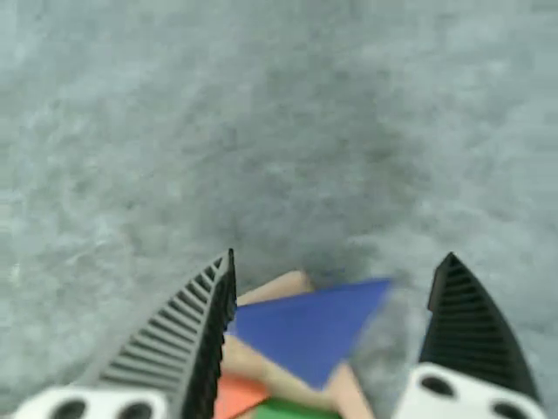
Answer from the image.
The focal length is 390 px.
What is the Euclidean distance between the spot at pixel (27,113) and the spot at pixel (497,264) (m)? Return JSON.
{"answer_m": 0.172}
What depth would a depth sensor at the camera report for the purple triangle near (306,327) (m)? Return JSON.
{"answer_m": 0.137}
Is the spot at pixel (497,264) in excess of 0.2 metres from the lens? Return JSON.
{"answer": false}
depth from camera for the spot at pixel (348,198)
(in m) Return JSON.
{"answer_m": 0.139}
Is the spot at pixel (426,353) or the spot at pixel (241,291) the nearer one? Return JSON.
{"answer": "spot at pixel (426,353)"}
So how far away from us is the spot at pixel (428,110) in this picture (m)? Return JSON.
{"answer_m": 0.140}
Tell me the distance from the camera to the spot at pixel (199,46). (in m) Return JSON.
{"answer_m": 0.134}
